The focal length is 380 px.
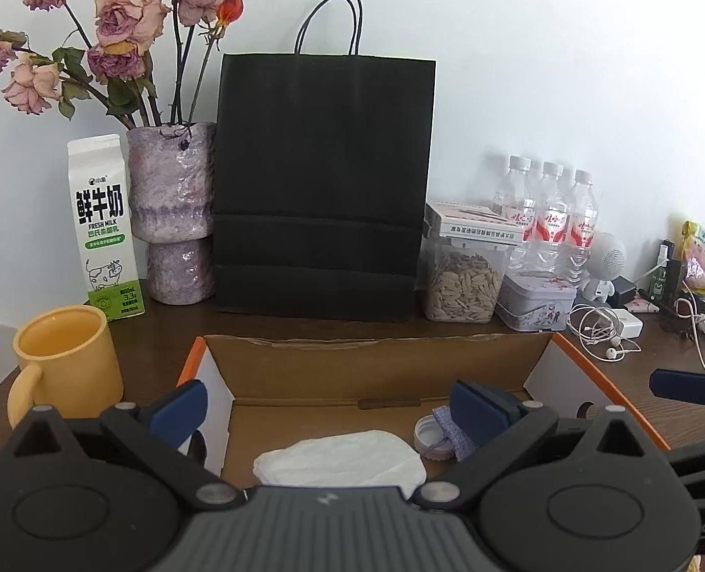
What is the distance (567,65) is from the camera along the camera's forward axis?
1.546ft

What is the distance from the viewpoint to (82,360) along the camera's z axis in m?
0.243

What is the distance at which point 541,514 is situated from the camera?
50 mm

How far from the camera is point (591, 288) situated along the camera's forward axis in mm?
573

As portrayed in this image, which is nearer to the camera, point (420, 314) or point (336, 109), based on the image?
point (336, 109)

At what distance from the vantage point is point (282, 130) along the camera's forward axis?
0.411m

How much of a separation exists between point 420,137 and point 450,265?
16.3 centimetres

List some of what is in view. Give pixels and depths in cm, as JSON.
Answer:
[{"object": "white folded cloth", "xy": [339, 464], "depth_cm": 20.0}, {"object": "open cardboard box", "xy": [383, 362], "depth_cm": 31.9}, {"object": "milk carton", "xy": [102, 224], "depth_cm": 37.7}, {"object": "seed jar", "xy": [465, 280], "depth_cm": 47.3}, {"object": "tin", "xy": [536, 300], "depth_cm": 47.3}, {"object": "black paper bag", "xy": [324, 183], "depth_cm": 43.3}]

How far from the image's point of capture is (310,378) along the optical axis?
1.037 feet

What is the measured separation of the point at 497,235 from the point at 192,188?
1.175 ft

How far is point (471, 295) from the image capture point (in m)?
0.482

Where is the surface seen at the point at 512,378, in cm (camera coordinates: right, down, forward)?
(16.1, 9.2, 35.1)

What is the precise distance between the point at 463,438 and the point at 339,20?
1.721ft

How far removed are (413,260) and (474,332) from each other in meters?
0.128

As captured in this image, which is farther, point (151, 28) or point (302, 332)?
point (302, 332)

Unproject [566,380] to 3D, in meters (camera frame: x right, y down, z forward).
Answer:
(0.199, 0.086, 0.305)

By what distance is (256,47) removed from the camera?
1.480 feet

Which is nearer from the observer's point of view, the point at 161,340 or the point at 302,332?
the point at 161,340
